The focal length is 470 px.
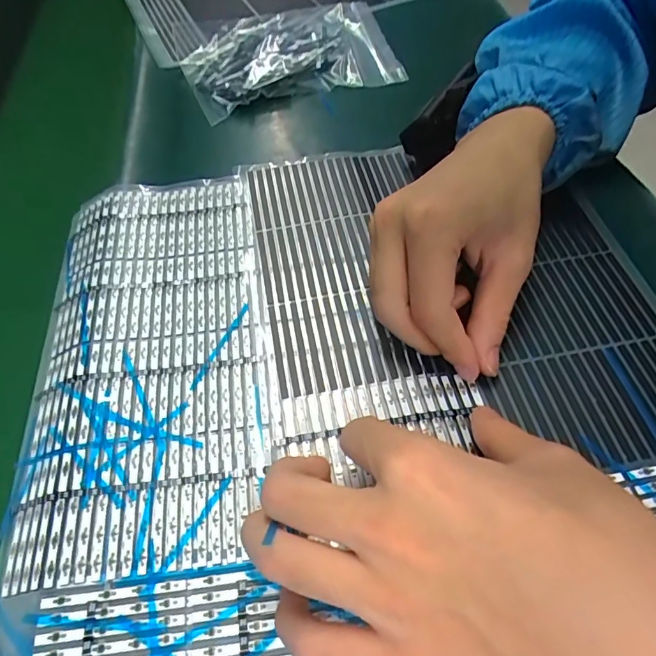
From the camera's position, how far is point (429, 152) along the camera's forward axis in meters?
0.326

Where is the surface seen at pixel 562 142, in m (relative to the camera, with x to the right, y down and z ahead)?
(0.136, -0.108, 0.285)

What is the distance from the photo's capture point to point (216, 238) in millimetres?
311

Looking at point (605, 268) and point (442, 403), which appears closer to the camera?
point (442, 403)

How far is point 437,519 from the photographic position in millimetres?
144

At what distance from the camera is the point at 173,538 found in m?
0.207

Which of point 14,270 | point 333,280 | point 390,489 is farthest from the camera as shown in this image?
point 14,270

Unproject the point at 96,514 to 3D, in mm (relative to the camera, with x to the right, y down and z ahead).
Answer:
(-108, 87, 210)

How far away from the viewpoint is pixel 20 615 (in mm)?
188

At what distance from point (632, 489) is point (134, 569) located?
0.744ft

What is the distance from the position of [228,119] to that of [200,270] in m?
0.163

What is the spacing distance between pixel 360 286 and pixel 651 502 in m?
0.178

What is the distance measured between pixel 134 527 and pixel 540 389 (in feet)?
0.698

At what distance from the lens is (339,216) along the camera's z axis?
12.51 inches

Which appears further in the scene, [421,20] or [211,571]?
[421,20]

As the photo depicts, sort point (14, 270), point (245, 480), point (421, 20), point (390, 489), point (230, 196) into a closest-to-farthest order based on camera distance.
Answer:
point (390, 489) → point (245, 480) → point (230, 196) → point (421, 20) → point (14, 270)

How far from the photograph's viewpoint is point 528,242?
243mm

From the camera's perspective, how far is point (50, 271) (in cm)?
116.2

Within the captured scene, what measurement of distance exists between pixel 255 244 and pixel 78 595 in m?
0.213

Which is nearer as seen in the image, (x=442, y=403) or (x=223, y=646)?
(x=223, y=646)

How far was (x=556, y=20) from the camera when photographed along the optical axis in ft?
1.095

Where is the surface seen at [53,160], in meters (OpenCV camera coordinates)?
(-0.473, -0.288, 0.801)

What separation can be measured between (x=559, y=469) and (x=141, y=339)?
8.58 inches
